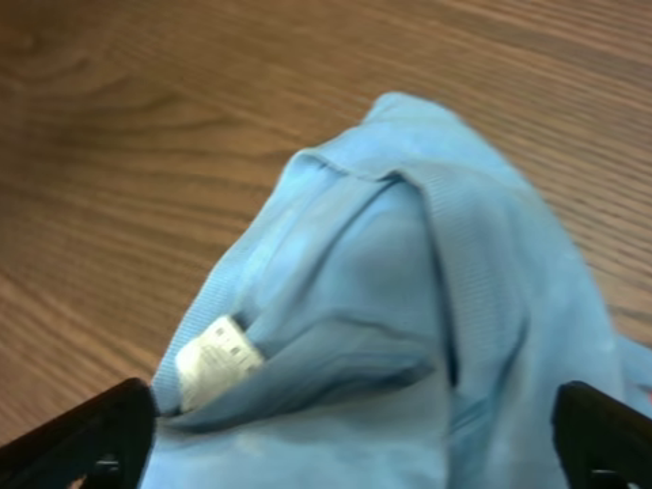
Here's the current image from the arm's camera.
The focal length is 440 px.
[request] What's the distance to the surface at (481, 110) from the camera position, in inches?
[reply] Around 7.6in.
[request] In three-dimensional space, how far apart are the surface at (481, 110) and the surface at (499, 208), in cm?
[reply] 7.1cm
